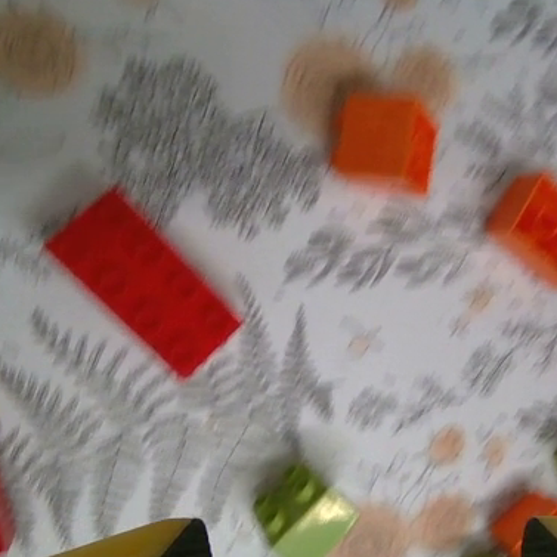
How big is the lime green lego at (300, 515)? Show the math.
Actual span ~ 3.2 cm
Edges: (274, 489), (333, 548)
Apparent span = sqrt((333 - 274)**2 + (548 - 489)**2) = 83 px
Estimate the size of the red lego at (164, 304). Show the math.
Actual span ~ 6.2 cm
Edges: (78, 216), (211, 353)
Apparent span = sqrt((211 - 78)**2 + (353 - 216)**2) = 191 px
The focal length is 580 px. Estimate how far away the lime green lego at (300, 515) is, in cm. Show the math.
Distance from the camera = focal length * actual span / apparent span = 580 * 3.2 / 83 = 22.4 cm
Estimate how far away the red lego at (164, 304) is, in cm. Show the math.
Distance from the camera = focal length * actual span / apparent span = 580 * 6.2 / 191 = 18.8 cm
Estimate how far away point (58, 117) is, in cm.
19.5
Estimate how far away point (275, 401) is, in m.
0.234
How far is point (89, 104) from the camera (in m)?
0.198
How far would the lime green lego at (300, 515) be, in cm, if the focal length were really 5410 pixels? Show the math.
Distance from the camera = focal length * actual span / apparent span = 5410 * 3.2 / 83 = 208.6 cm
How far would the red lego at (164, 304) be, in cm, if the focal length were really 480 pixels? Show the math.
Distance from the camera = focal length * actual span / apparent span = 480 * 6.2 / 191 = 15.6 cm
